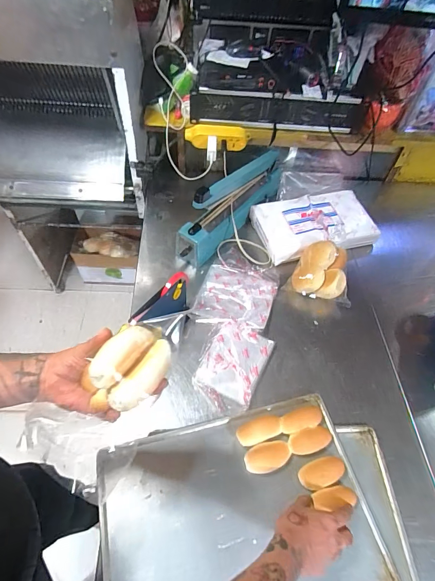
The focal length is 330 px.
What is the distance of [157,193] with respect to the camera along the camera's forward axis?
1046mm

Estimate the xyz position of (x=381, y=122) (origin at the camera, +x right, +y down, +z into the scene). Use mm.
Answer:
(436, -446, 887)

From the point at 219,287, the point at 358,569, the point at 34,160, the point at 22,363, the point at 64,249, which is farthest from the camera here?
the point at 64,249

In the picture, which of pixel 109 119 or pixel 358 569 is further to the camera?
pixel 109 119

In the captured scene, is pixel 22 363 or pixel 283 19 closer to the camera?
pixel 22 363

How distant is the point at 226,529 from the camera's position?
554 millimetres

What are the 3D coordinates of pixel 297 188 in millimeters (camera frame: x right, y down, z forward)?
(244, -311, 1015)

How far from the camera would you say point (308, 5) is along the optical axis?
80.4 centimetres

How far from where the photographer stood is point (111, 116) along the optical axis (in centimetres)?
104.6

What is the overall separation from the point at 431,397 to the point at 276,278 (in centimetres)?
42.8

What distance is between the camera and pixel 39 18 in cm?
69.3

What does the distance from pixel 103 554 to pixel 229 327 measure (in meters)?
0.45

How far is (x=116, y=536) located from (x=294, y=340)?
0.50 metres

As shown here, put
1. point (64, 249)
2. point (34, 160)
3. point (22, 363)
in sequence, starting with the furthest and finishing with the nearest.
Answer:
point (64, 249) → point (34, 160) → point (22, 363)

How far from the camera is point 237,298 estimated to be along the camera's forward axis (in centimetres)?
80.6

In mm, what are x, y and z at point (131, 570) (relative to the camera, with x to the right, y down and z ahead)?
(-135, 437, 520)

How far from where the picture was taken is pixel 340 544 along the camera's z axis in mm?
491

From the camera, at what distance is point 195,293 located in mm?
822

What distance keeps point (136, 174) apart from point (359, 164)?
68.5 centimetres

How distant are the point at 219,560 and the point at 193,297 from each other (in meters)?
0.51

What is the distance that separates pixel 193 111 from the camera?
0.88 m

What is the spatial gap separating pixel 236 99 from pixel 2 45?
1.762ft

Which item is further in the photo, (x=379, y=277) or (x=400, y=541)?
(x=379, y=277)
